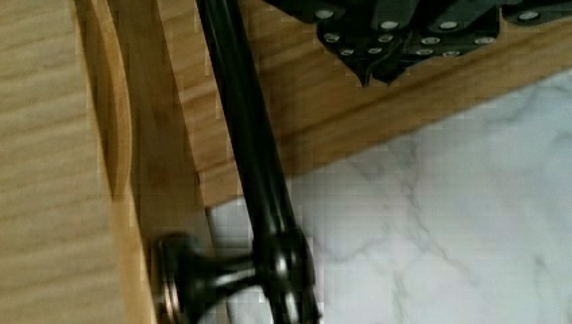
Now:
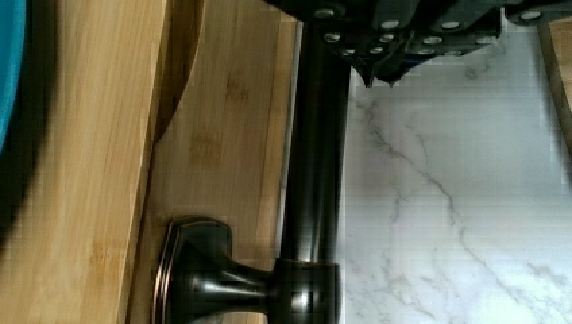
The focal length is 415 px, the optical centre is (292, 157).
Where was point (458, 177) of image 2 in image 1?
[31, 232]
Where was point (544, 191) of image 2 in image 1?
[81, 224]
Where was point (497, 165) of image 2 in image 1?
[51, 216]
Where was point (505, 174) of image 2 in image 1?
[57, 221]
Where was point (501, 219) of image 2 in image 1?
[61, 252]
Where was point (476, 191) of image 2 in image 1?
[43, 238]
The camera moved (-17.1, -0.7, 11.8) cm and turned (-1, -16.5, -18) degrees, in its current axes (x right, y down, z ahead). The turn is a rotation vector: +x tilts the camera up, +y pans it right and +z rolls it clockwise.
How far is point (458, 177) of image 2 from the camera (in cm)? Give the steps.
In image 1: (31, 232)
Lens distortion: small
With the camera's turn undone = (31, 232) rotated by (1, 16.5, 18) degrees = (167, 159)
Parallax in x = 167 - 458 = -291 px
Pixels from centre = 167 - 292 = -125 px
Depth = (focal length × move right - pixels from centre × move ahead) / parallax = (415 × (-17.1) - (-125) × 11.8) / (-291) = (-7096.5 - (-1475)) / (-291) = -5621.5 / (-291) = 19.3 cm
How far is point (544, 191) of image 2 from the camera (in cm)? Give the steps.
In image 1: (81, 224)
Lens distortion: small
With the camera's turn undone = (81, 224) rotated by (1, 16.5, 18) degrees = (206, 166)
Parallax in x = 206 - 544 = -338 px
Pixels from centre = 206 - 292 = -86 px
Depth = (focal length × move right - pixels from centre × move ahead) / parallax = (415 × (-17.1) - (-86) × 11.8) / (-338) = (-7096.5 - (-1014.8)) / (-338) = -6081.7 / (-338) = 18.0 cm
